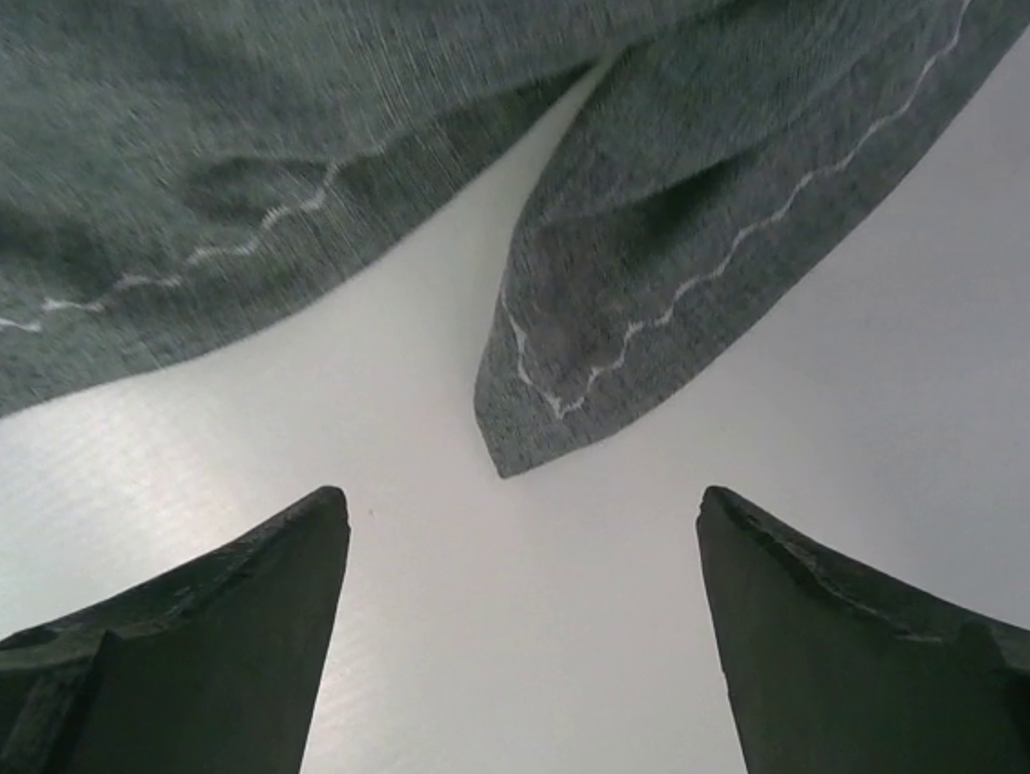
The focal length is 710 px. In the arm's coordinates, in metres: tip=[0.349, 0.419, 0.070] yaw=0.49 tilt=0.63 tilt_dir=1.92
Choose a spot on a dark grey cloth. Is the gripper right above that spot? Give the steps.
Dark grey cloth: pixel (179, 159)
Spot straight below the gripper: (501, 426)
Error right in the picture ≈ -0.073 m
Error up in the picture ≈ 0.069 m
Picture right, in the arm's axes = (cos(yaw), sin(yaw)) = (cos(0.49), sin(0.49)) = (0.882, 0.471)
Picture up, in the arm's axes = (-sin(yaw), cos(yaw)) = (-0.471, 0.882)
Move = error right * picture right + error up * picture up = -0.073 * (0.882, 0.471) + 0.069 * (-0.471, 0.882) = (-0.097, 0.026) m
New position = tip + move = (0.349, 0.419) + (-0.097, 0.026) = (0.252, 0.445) m
Distance to move = sqrt((-0.097)^2 + 0.026^2) = 0.100 m
Lined up (within 0.02 m)? 0.100 >= 0.02, so no
